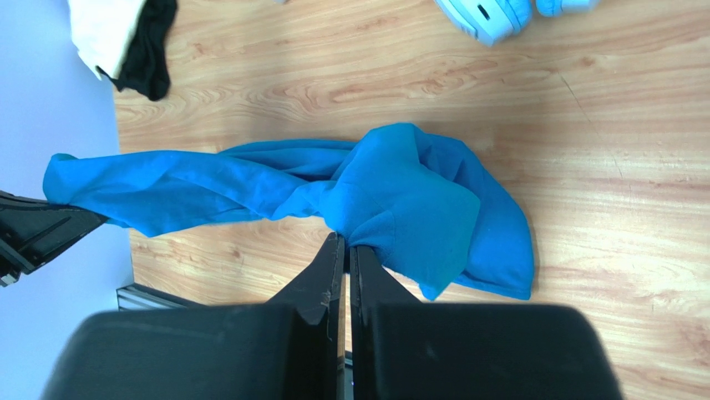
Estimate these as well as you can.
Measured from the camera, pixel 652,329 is 33.3 cm away.
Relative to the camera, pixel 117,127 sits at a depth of 76.1 cm.
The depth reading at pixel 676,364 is 32.7 cm.
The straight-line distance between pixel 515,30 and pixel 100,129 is 84.0 cm.
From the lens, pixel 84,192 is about 35.0 cm away.
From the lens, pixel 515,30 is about 31.1 cm away.
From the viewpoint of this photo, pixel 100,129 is 78.2 cm away.
